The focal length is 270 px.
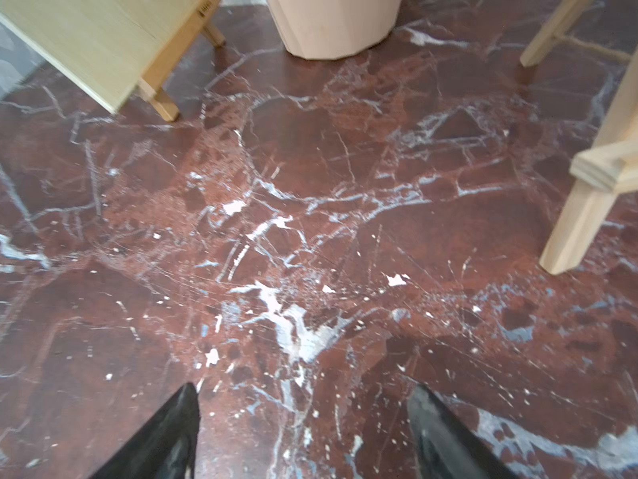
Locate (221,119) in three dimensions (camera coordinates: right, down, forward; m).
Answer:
(-0.118, -0.134, 0.316)

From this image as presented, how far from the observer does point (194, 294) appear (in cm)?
21.3

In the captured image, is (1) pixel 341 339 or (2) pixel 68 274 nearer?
(1) pixel 341 339

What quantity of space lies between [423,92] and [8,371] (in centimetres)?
44.4

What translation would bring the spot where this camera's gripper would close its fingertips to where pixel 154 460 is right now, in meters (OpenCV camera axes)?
(-0.034, -0.001, -0.033)

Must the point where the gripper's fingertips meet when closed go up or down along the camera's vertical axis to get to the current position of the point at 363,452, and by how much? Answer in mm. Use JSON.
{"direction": "down", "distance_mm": 62}

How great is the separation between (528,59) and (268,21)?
0.348 m

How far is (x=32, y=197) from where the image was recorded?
300mm

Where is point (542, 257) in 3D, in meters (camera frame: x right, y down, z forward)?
(0.150, 0.011, 0.192)

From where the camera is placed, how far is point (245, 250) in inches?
8.92

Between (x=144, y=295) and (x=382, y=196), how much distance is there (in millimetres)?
218

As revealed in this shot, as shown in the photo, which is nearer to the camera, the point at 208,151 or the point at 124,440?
the point at 124,440

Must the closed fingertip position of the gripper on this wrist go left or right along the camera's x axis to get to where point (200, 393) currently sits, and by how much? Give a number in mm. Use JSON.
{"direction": "left", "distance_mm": 75}

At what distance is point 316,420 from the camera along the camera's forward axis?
163 millimetres

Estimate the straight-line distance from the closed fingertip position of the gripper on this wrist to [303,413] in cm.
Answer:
8.7

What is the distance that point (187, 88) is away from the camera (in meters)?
0.361

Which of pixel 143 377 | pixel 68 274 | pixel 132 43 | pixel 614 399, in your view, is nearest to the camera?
pixel 614 399

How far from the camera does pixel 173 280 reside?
22.2 centimetres

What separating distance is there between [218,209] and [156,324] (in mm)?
106

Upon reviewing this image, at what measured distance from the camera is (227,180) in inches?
10.57

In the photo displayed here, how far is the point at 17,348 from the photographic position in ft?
0.691

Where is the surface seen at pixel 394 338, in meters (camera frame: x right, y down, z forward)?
(0.049, 0.061, 0.180)

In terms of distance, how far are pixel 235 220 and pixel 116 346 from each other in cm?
13.3

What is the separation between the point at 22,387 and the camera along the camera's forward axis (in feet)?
0.637

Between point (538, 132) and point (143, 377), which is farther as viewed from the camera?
point (538, 132)

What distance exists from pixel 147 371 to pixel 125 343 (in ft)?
0.106

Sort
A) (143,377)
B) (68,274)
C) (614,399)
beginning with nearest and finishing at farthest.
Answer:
(614,399) < (143,377) < (68,274)
